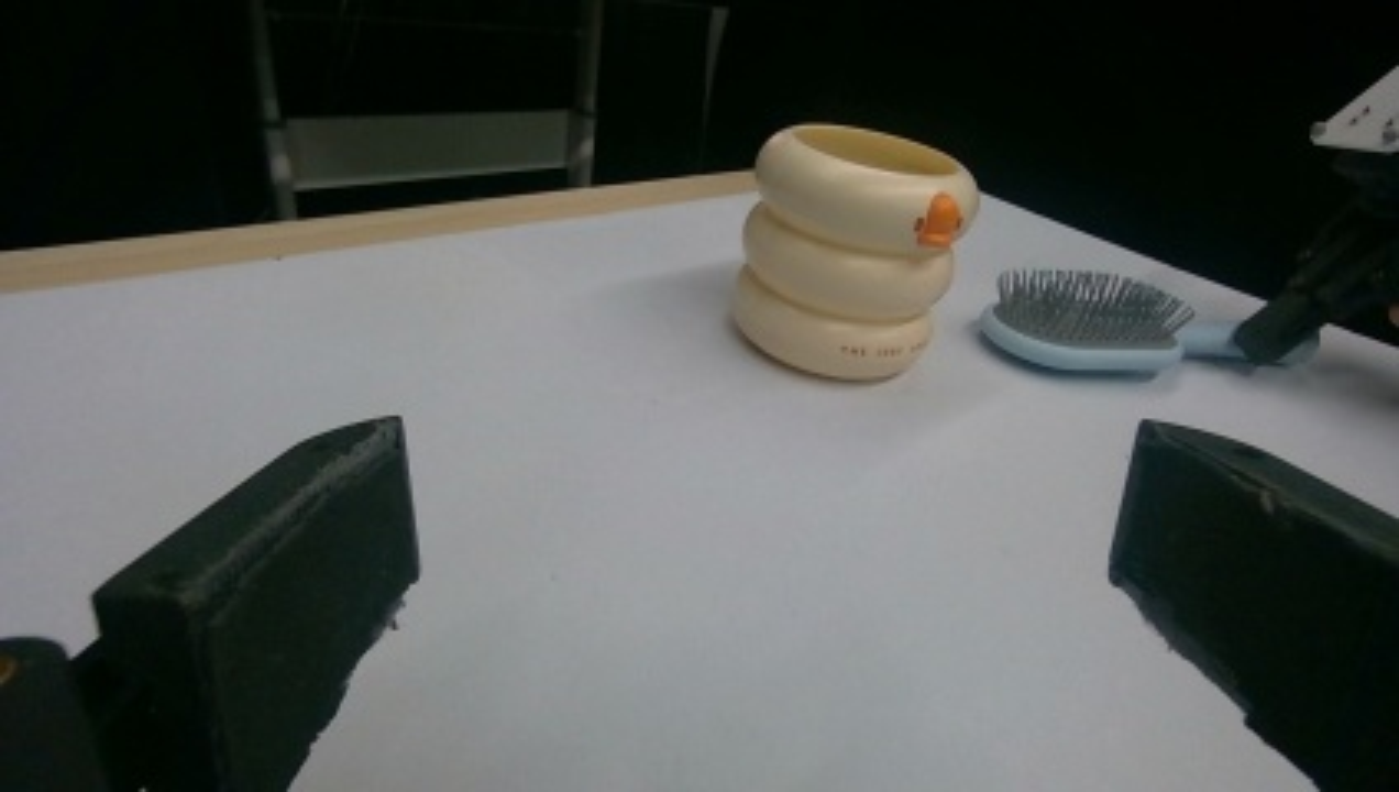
[request] open gripper how much for the cream holder?
[reply] around 9.7 cm
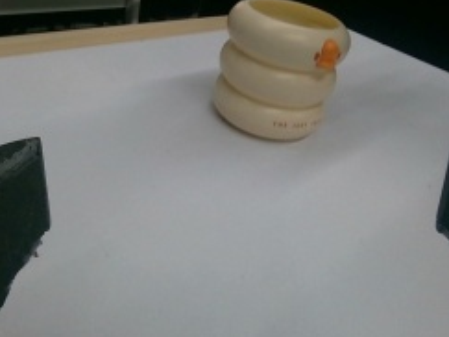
[request] open gripper how much for the cup?
[reply] around 9.6 cm
